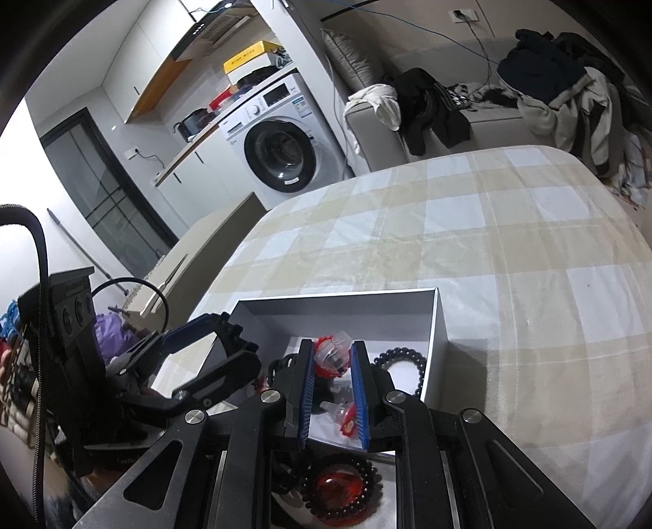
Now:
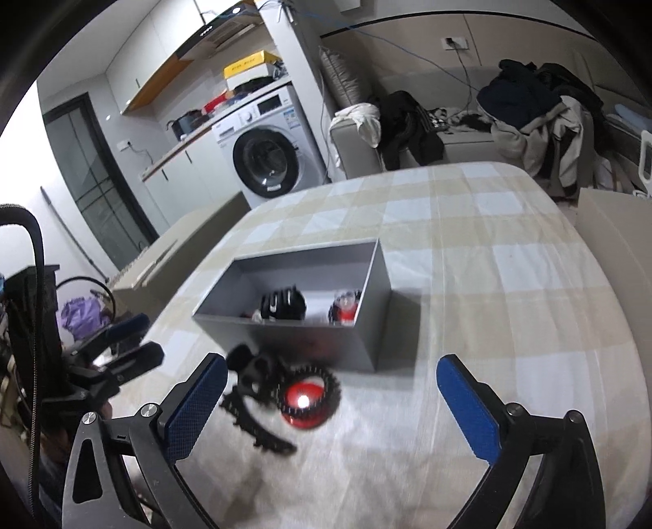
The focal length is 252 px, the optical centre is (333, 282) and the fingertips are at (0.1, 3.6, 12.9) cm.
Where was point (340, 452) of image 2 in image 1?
out of view
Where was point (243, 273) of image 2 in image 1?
[256, 315]
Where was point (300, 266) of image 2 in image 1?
[335, 312]
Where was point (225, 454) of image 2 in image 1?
out of view
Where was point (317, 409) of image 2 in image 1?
[355, 512]
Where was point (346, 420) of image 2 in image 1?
[390, 520]
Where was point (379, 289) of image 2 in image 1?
[439, 347]
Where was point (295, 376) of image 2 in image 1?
[325, 466]
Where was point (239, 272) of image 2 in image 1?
[250, 314]
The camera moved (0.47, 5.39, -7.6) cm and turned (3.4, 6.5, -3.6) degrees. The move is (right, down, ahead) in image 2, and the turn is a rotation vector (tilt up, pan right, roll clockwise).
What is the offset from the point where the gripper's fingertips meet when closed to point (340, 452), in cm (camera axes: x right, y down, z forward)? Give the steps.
Match in image 1: out of view, so can't triangulate
Estimated depth ≈ 15.3 cm
Right of the camera ≈ 0.5 cm
Down from the camera ≈ 12.4 cm
From the fingertips = (right, down, depth) - fingertips = (0.5, 12.4, 15.3) - (0.1, 3.6, 12.9) = (0.4, 8.8, 2.4) cm
Is that point where the fingertips would close? no
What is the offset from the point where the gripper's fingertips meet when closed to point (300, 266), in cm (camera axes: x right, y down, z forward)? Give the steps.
Match in image 1: (335, 312)
Lens distortion: small
Corrected for the turn = (335, 312) rotated by (-3.4, -6.5, 3.6) degrees = (304, 327)
Shift in y = 327 - 266 = 61 px
Pixels from centre = 327 - 282 = 45 px
Depth = (focal length * move down - pixels from centre * move ahead) / shift = (252 * 5.39 - 45 * (-7.6)) / 61 = (1358.28 - (-342)) / 61 = 1700.28 / 61 = 27.9 cm
Right of the camera = (x - centre x) * depth / focal length = (300 - 333) * 27.9 / 252 = -3.7 cm
Down from the camera = (y - centre y) * depth / focal length = (266 - 282) * 27.9 / 252 = -1.8 cm
From the fingertips = (right, down, depth) - fingertips = (-3.7, -1.8, 27.9) - (0.1, 3.6, 12.9) = (-3.8, -5.4, 15.0) cm
Is that point where the fingertips would close? no
